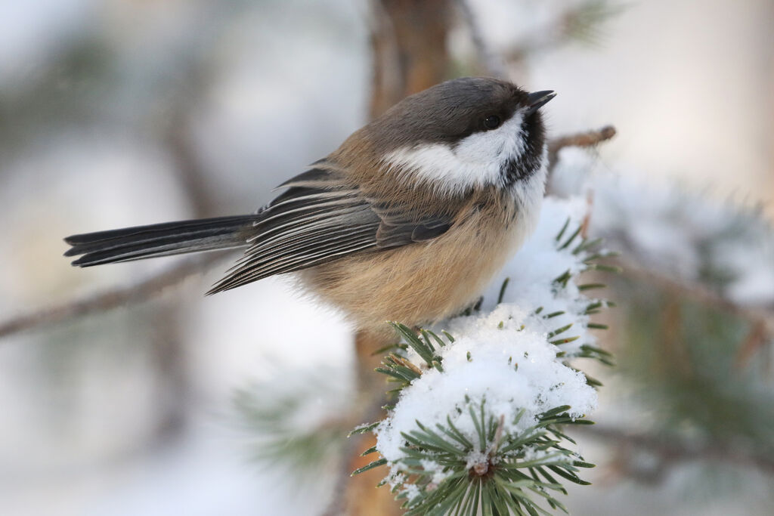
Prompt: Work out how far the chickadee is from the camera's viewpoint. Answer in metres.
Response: 0.227 m

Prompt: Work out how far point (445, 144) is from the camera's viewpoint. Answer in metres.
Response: 0.225 m

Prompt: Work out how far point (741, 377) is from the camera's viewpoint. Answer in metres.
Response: 0.254 m

